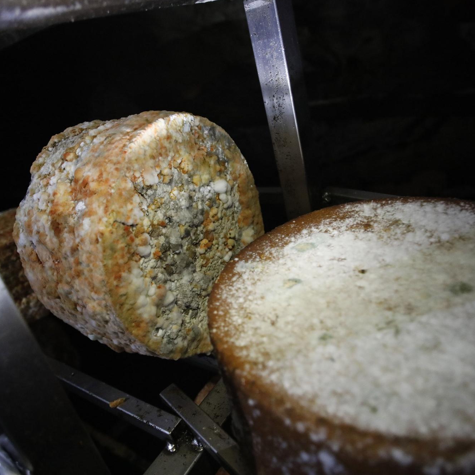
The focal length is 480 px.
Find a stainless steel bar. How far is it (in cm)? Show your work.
Location: (118, 402)
Edges: (49, 361), (174, 430)
Apparent size = √((174 - 49)² + (430 - 361)²) = 143 px
Real size ≈ 12.0 cm
Distance from the camera = focal length · real size / apparent size = 480 · 12.0 / 143 = 40.3 cm
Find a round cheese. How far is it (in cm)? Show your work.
Location: (136, 227)
Edges: (82, 332), (194, 116)
Apparent size = √((194 - 82)² + (332 - 116)²) = 243 px
Real size ≈ 19.0 cm
Distance from the camera = focal length · real size / apparent size = 480 · 19.0 / 243 = 37.5 cm
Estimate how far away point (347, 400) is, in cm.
24.8
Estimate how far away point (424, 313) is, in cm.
28.3
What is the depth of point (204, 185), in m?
0.404
